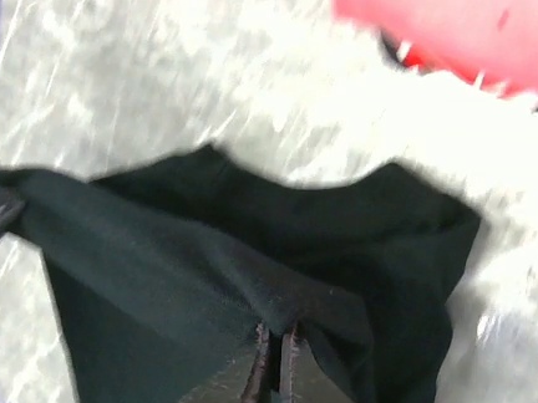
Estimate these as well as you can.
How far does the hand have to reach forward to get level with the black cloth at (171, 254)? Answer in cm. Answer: about 4.6 centimeters
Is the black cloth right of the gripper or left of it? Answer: left
